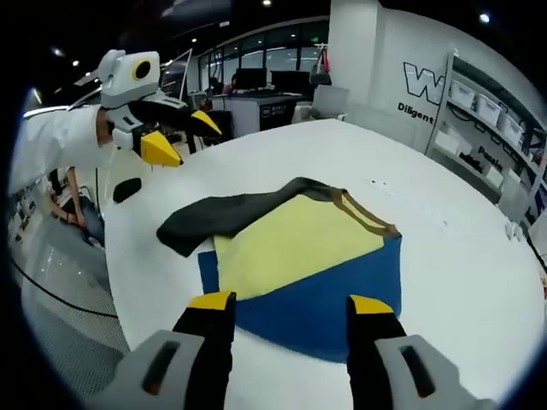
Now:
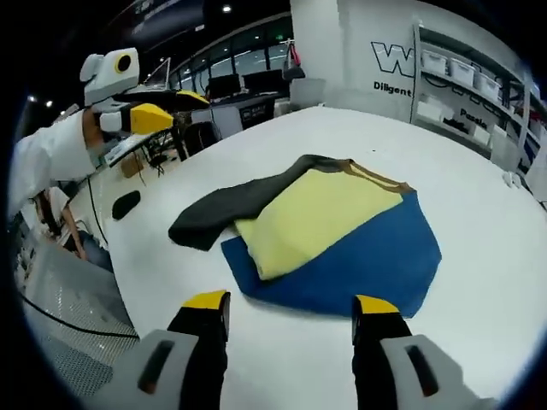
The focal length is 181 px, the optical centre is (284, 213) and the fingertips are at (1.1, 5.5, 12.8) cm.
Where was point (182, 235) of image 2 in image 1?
[167, 237]
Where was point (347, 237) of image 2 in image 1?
[315, 275]
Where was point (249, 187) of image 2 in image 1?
[238, 202]
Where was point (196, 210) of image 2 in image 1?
[184, 215]
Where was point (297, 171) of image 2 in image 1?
[287, 194]
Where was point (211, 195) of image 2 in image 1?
[202, 201]
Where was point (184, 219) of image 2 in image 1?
[171, 223]
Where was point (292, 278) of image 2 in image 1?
[248, 305]
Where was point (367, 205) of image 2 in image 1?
[345, 244]
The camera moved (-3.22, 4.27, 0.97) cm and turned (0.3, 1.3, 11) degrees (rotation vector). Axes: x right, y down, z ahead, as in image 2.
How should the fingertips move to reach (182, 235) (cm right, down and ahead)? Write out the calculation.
Match in image 1: (167, 237)
Lens distortion: too large to triangulate
Depth by eye ≈ 23.4 cm
Right of the camera ≈ -15.0 cm
Down from the camera ≈ 3.2 cm
From the fingertips = (right, down, depth) − fingertips = (-15.0, 3.2, 23.4) − (1.1, 5.5, 12.8) = (-16.1, -2.3, 10.6) cm
Between the fingers? no
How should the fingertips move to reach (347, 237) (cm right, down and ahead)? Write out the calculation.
Match in image 1: (315, 275)
Lens distortion: too large to triangulate
Depth by eye ≈ 16.4 cm
Right of the camera ≈ 6.0 cm
Down from the camera ≈ 2.2 cm
From the fingertips = (right, down, depth) − fingertips = (6.0, 2.2, 16.4) − (1.1, 5.5, 12.8) = (4.9, -3.3, 3.6) cm
Between the fingers? no
